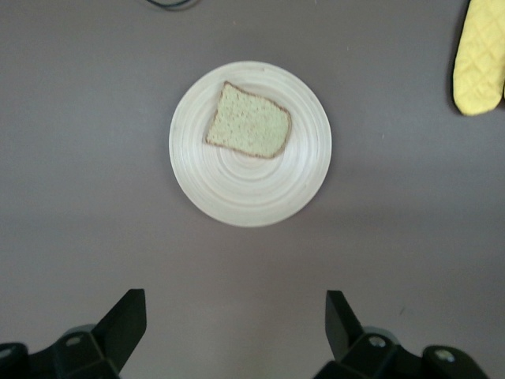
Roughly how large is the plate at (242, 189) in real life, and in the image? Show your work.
Real size: about 30.4 cm
Edges: (250, 61), (250, 226)
Apparent size = 226 - 61 = 165 px
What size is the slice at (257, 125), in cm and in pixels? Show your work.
Real size: about 13.9 cm
Edges: (216, 112), (288, 136)
Apparent size = sqrt((288 - 216)^2 + (136 - 112)^2) = 76 px
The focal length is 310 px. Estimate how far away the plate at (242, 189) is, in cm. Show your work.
Distance from the camera = focal length * real size / apparent size = 310 * 30.4 / 165 = 57.1 cm
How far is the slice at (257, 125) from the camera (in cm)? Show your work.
Distance from the camera = focal length * real size / apparent size = 310 * 13.9 / 76 = 56.7 cm
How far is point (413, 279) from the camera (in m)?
0.644
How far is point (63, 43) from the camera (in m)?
0.577
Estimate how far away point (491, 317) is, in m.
0.655
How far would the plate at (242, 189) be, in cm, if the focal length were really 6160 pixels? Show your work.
Distance from the camera = focal length * real size / apparent size = 6160 * 30.4 / 165 = 1134.9 cm
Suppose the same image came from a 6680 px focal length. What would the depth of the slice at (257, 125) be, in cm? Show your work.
Distance from the camera = focal length * real size / apparent size = 6680 * 13.9 / 76 = 1221.7 cm
